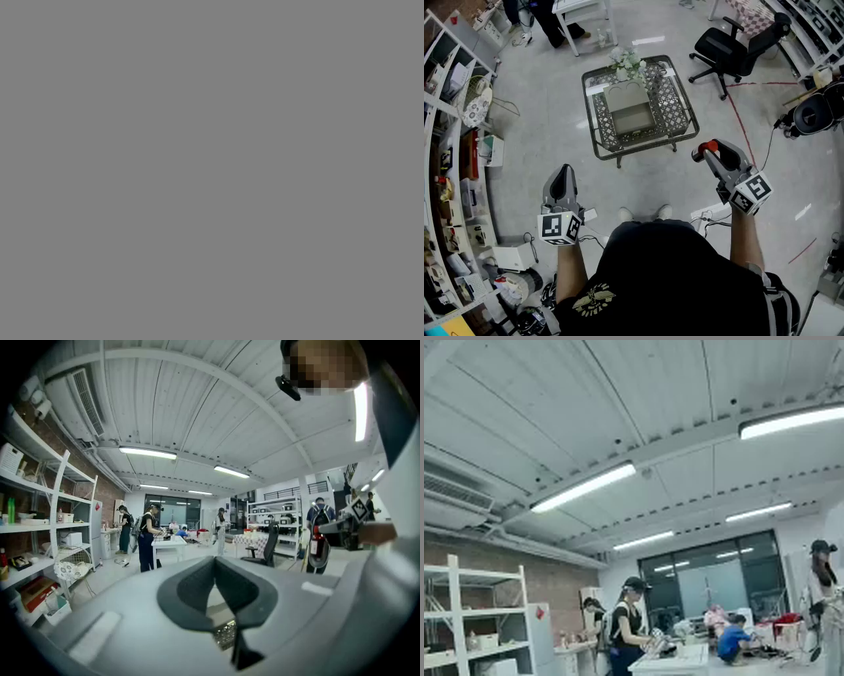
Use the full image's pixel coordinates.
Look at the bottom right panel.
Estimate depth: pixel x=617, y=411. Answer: 2.222 m.
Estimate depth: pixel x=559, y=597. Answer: 4.234 m.
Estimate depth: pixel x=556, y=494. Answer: 2.475 m.
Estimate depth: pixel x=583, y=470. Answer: 2.870 m.
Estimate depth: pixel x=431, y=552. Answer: 2.157 m.
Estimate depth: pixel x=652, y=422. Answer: 2.456 m.
